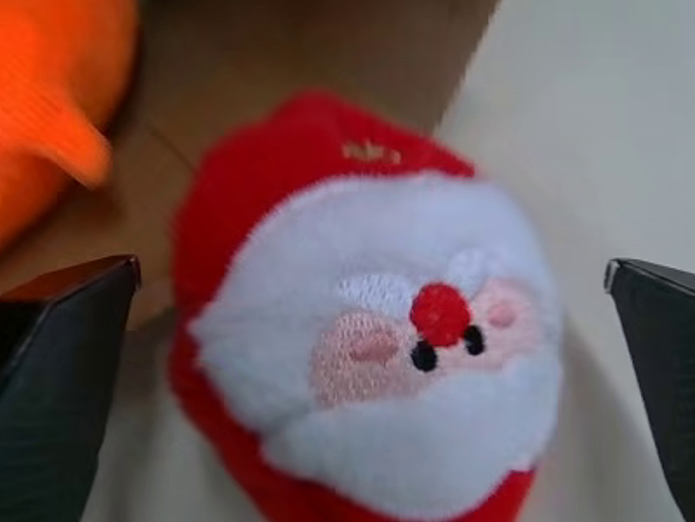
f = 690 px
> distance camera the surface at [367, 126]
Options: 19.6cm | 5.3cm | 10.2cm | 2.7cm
10.2cm
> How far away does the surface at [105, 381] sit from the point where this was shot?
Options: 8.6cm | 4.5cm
8.6cm
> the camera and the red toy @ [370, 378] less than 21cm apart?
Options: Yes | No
Yes
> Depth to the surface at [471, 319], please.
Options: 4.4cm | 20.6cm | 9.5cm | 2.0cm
9.5cm
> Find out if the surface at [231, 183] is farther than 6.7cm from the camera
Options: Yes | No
Yes
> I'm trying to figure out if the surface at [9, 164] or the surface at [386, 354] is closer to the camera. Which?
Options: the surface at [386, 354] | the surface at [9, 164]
the surface at [386, 354]
